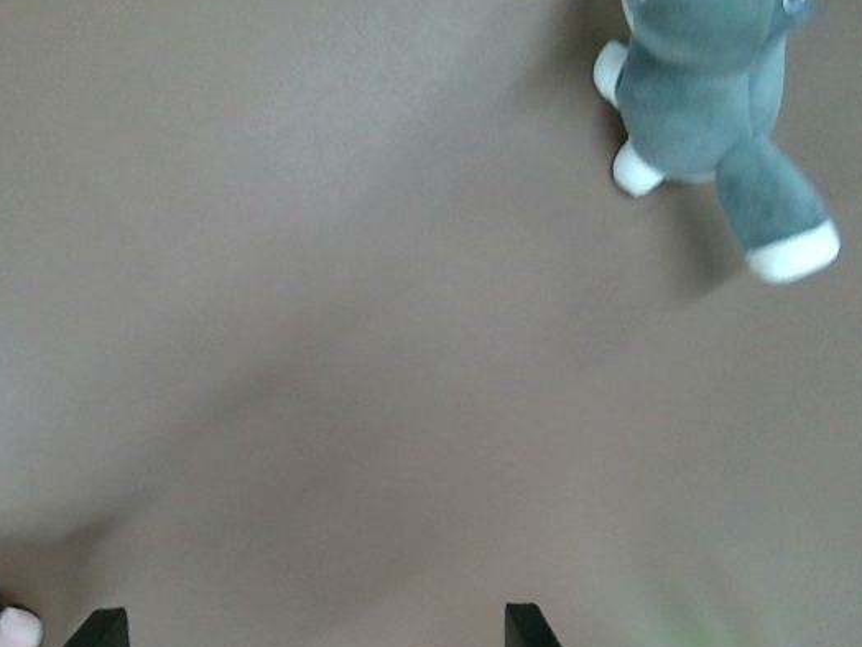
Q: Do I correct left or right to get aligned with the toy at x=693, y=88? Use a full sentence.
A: In this image, the toy at x=693, y=88 sits on the gripper's right.
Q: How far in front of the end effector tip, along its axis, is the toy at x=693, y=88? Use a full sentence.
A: The along-axis distance from the fingertips to the toy at x=693, y=88 works out to 265 mm.
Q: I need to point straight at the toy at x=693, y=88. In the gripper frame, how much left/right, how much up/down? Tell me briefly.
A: Move 227 mm to the right and 219 mm up.
